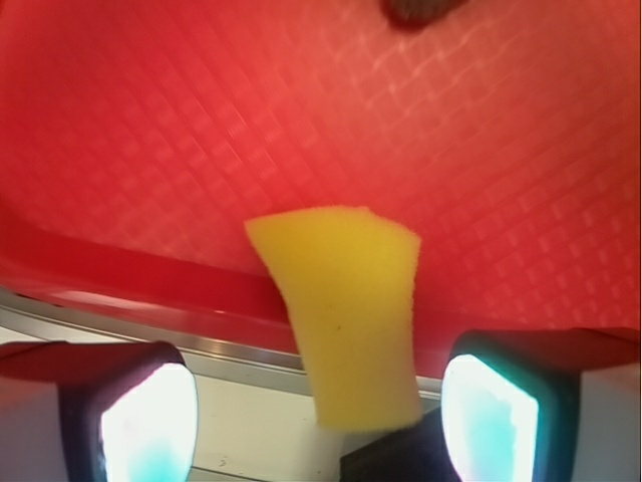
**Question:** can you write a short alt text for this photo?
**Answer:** a yellow piece of sponge sits at the edge of a red textured tray, with two gripper fingers open on either side.

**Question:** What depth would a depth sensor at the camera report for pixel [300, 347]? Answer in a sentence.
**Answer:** I'd say 8.4 cm.

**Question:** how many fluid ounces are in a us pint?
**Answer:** there are 16 us fluid ounces in a us pint.

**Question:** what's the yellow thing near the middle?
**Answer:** it looks like a piece of sponge or foam.

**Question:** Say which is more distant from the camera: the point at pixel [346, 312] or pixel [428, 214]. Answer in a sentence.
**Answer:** That's pixel [428, 214].

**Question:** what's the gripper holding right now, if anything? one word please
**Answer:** nothing

